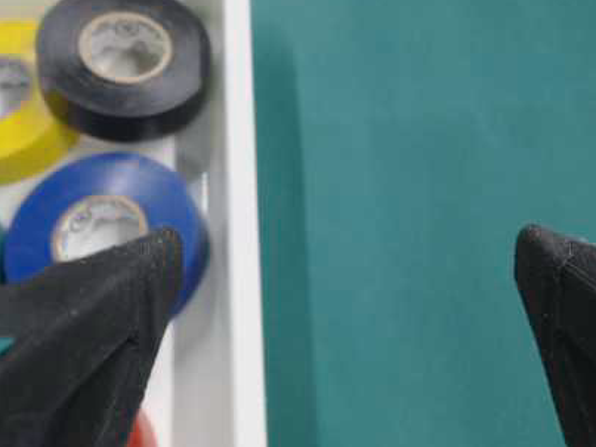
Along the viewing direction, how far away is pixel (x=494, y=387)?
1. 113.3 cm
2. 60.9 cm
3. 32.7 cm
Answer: 3.
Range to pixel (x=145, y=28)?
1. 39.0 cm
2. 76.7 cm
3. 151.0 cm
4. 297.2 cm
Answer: 1.
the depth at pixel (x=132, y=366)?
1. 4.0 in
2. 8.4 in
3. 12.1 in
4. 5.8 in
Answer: 4.
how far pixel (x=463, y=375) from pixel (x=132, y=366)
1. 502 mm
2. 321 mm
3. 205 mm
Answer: 3.
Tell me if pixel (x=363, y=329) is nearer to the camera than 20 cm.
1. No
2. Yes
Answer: 1.
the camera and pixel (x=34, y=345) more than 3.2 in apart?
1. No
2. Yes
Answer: 2.
